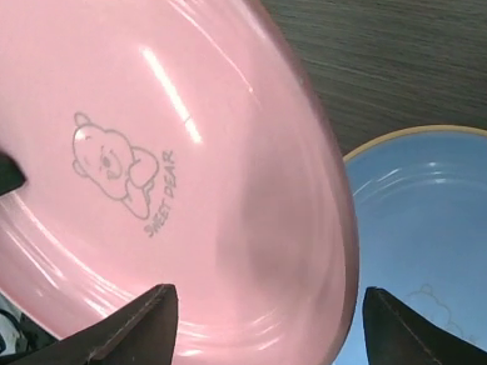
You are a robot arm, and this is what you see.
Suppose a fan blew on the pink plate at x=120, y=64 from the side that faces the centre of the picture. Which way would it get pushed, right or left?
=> left
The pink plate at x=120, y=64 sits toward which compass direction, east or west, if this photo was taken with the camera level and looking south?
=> east
